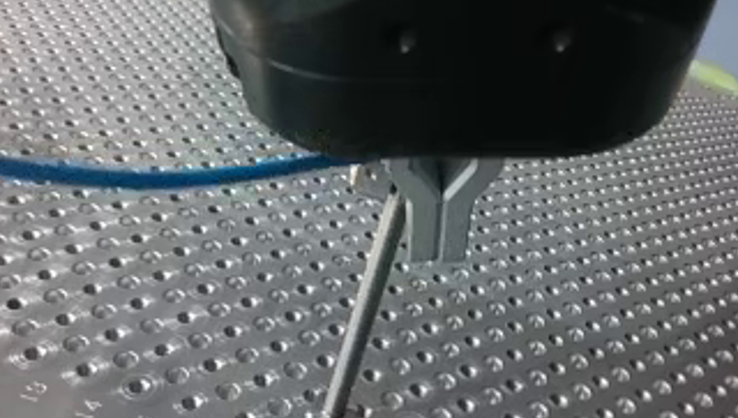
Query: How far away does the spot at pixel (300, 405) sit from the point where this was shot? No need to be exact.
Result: 26 centimetres
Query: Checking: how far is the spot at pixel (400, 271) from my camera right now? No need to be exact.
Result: 35 centimetres
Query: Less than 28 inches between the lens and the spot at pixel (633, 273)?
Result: yes
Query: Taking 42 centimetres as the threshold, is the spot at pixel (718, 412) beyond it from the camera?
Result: no
